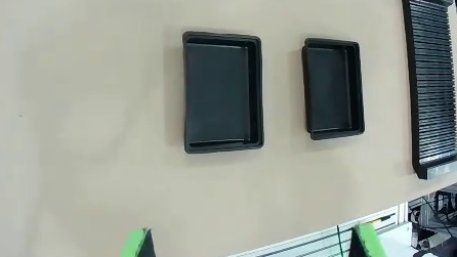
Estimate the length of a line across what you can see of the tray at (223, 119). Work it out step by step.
Actual size ≈ 12.7 cm
Opposite edges: (186, 92), (262, 91)
Apparent size = √((262 - 186)² + (92 - 91)²) = 76 px
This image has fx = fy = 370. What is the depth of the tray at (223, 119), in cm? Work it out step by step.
Distance = focal length · actual size / apparent size = 370 · 12.7 / 76 = 61.8 cm
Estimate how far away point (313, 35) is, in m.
0.703
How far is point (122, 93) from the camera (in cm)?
54.0
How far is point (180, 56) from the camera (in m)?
0.582
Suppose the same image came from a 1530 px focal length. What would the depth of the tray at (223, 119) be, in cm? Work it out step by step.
Distance = focal length · actual size / apparent size = 1530 · 12.7 / 76 = 255.7 cm
